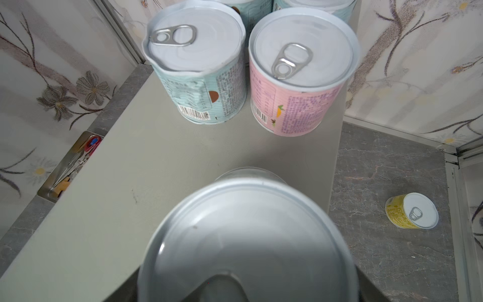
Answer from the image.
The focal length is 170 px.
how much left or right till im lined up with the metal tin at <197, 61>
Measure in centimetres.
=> Left 3.3 centimetres.
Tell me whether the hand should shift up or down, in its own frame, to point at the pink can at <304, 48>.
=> Up.
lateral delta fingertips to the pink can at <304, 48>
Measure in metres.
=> Right 0.041 metres.
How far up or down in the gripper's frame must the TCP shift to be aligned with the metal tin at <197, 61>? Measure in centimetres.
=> Up 8.3 centimetres.
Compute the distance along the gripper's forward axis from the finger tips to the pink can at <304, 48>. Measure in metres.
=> Roughly 0.072 metres.
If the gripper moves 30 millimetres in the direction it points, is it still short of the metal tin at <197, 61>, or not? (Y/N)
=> Y.
